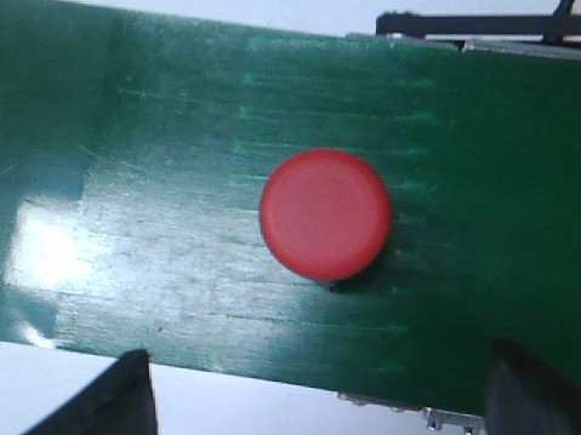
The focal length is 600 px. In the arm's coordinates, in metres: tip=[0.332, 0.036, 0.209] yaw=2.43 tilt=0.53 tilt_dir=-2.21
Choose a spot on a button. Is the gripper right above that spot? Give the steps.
Button: pixel (324, 199)
Going straight down, the gripper lands at: (342, 361)
Offset right in the image ≈ -0.003 m
Offset up in the image ≈ 0.049 m
Image right, in the arm's axes = (cos(yaw), sin(yaw)) = (cos(2.43), sin(2.43)) = (-0.757, 0.653)
Image up, in the arm's axes = (-sin(yaw), cos(yaw)) = (-0.653, -0.757)
Move = offset right × image right + offset up × image up = -0.003 × (-0.757, 0.653) + 0.049 × (-0.653, -0.757) = (-0.030, -0.039) m
New position = tip + move = (0.332, 0.036) + (-0.030, -0.039) = (0.302, -0.003) m
Distance to move = √((-0.030)² + (-0.039)²) = 0.049 m
Lined up (within 0.02 m)? 0.049 ≥ 0.02, so no
